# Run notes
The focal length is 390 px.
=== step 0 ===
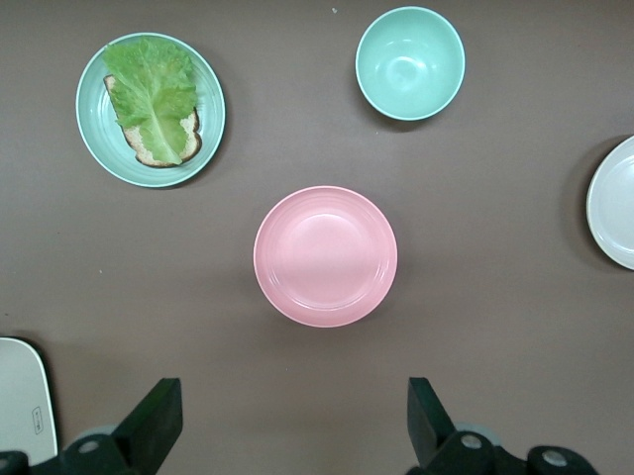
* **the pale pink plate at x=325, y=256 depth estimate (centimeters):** 55.2
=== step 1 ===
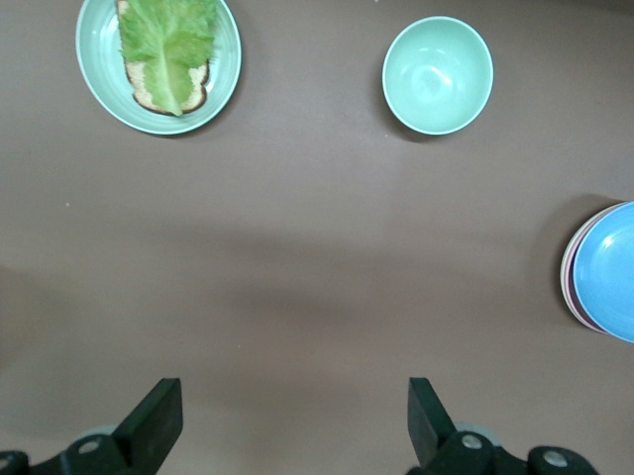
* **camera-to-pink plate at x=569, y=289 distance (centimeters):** 53.9
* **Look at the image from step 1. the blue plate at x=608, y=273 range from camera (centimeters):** 54.9
